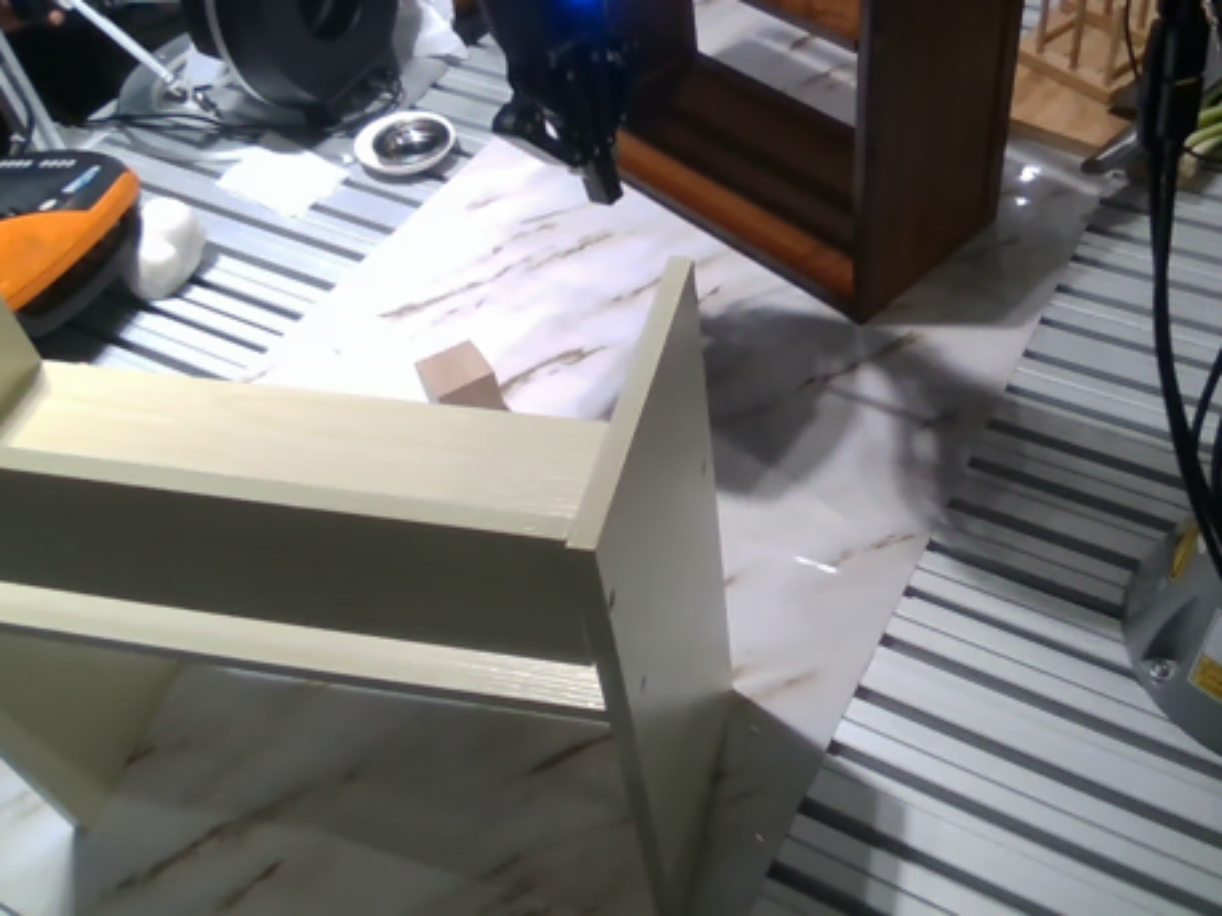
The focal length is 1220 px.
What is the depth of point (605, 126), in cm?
81.3
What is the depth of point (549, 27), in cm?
73.0
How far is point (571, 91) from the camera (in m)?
0.770
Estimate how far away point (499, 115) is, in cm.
76.0
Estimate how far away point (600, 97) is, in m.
0.795
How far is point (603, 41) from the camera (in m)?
0.792
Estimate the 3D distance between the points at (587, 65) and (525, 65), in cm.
4.9
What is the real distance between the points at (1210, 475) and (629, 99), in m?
0.445
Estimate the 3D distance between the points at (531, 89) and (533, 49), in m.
0.024
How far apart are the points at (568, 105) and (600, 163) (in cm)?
5.2
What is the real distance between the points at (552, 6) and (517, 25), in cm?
2.4
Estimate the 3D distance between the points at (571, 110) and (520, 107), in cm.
3.7
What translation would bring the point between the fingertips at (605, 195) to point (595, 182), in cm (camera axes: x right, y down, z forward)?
-0.4, -0.5, -2.2
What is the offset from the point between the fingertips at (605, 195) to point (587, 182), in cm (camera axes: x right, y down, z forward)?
-1.0, -0.4, -2.4
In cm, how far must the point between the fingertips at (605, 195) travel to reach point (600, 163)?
3.3
